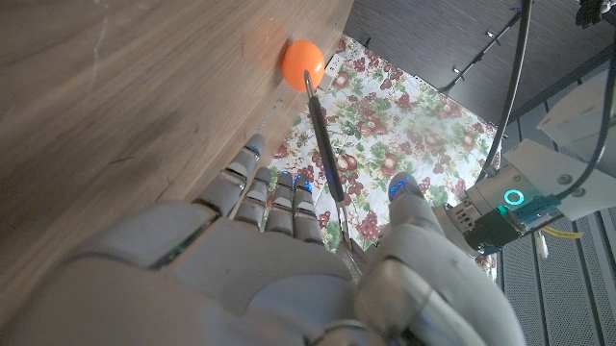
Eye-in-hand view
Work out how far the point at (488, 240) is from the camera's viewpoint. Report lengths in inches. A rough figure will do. about 7 in
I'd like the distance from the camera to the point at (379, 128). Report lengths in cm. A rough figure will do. about 86 cm
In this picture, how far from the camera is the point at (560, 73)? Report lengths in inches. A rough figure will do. about 60 in
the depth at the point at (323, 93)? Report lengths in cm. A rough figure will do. about 88 cm
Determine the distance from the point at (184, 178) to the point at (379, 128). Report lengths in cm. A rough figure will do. about 76 cm
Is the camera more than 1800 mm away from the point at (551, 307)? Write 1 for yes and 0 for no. 0
